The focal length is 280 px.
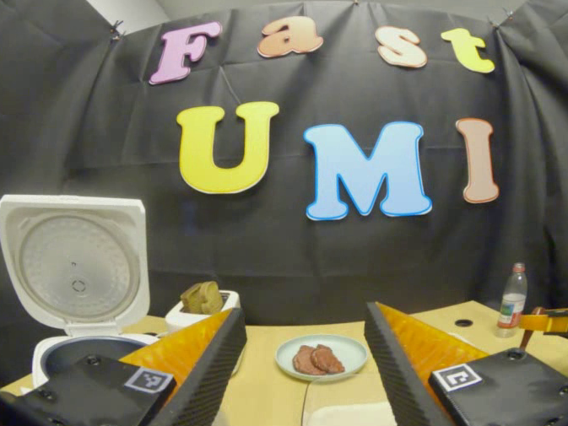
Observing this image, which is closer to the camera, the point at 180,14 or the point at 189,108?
the point at 189,108

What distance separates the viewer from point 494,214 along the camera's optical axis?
722 mm

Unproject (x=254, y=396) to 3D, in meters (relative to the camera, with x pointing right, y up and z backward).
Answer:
(-0.068, -0.441, -0.443)

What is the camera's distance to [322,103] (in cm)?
80.5

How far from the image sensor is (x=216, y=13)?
2.859 ft

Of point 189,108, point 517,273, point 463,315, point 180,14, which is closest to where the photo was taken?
point 517,273

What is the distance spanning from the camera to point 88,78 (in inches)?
32.22

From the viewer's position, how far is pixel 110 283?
1.219 ft

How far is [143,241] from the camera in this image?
401 mm

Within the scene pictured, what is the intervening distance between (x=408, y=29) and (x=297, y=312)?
1.284 m

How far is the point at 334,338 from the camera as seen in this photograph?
67.1 cm

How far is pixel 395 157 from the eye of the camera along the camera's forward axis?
2.514 ft

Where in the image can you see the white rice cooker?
(85, 349)

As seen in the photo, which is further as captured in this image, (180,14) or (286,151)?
(180,14)

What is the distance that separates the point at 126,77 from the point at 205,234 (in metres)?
0.853

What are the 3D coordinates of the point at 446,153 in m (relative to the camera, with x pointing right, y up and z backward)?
(0.532, 0.215, -0.746)

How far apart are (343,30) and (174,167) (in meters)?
0.869

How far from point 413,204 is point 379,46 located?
0.679 metres
